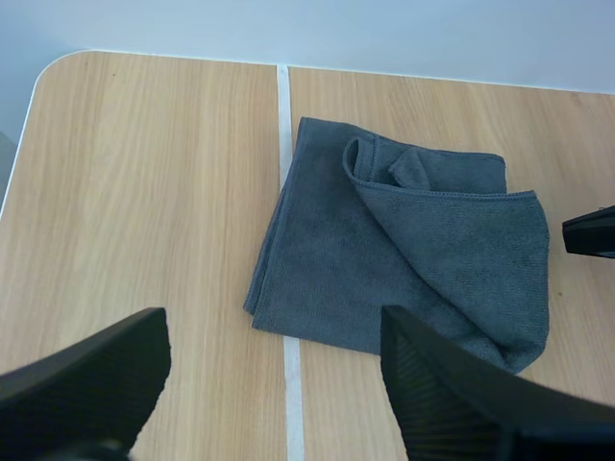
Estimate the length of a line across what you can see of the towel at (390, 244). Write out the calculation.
Actual size ≈ 22.2 cm
Edges: (271, 220), (546, 277)
Size in the image = √((546 − 271)² + (277 − 220)²) = 281 px
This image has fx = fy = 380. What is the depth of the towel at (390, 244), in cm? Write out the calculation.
Distance = focal length × actual size / size in the image = 380 × 22.2 / 281 = 30.0 cm
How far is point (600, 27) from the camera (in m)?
0.345
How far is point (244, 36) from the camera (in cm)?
33.8
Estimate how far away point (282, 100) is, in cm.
35.6
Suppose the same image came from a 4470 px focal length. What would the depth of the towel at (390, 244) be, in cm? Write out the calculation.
Distance = focal length × actual size / size in the image = 4470 × 22.2 / 281 = 353.1 cm
